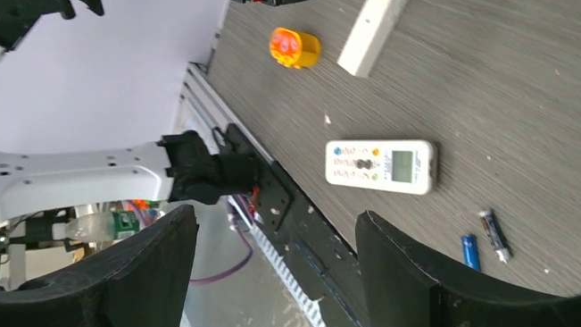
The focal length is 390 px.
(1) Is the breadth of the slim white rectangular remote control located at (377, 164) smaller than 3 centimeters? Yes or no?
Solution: No.
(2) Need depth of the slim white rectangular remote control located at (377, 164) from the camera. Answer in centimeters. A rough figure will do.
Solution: Around 38 centimeters.
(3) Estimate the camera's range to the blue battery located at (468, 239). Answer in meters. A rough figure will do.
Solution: The camera is 0.33 meters from the blue battery located at (468, 239).
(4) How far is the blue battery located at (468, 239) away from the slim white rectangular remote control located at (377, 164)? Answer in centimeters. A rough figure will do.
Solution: 11 centimeters or so.
